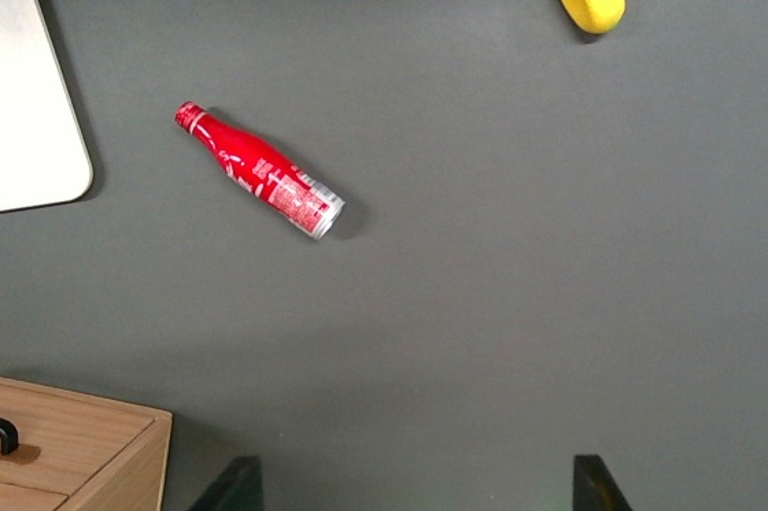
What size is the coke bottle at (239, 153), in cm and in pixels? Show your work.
Physical span ≈ 19.7 cm
Edge pixels: (178, 109), (332, 221)
Span in pixels = √((332 − 178)² + (221 − 109)²) = 190 px
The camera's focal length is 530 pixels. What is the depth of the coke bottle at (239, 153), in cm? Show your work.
Depth = focal length × physical span / span in pixels = 530 × 19.7 / 190 = 55.0 cm
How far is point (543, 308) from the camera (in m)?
0.63
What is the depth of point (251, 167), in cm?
53.9
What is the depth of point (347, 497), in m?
0.69
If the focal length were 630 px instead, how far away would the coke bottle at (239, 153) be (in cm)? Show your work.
Depth = focal length × physical span / span in pixels = 630 × 19.7 / 190 = 65.3 cm
